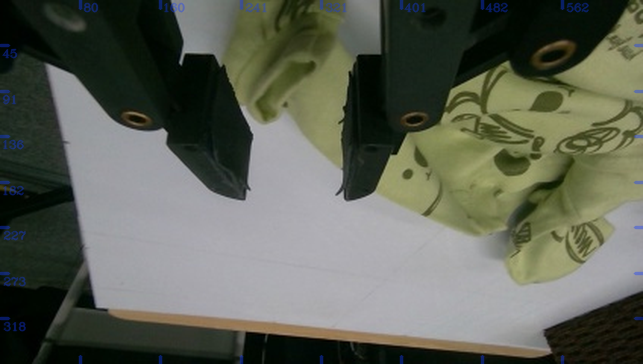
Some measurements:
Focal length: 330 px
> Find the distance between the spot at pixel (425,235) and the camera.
29.0 centimetres
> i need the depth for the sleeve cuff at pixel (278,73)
14.3 centimetres
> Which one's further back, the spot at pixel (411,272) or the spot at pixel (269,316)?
the spot at pixel (269,316)
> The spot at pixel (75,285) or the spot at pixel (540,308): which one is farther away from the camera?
the spot at pixel (75,285)
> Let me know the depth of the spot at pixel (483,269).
34.2 centimetres
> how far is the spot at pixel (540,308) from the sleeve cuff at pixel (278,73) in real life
46.8 centimetres
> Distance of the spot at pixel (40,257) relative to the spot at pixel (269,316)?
169.9 centimetres
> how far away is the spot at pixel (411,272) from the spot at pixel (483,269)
7.5 centimetres
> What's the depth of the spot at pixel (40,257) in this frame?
153.4 centimetres
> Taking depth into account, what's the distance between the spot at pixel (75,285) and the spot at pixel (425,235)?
167.2 centimetres
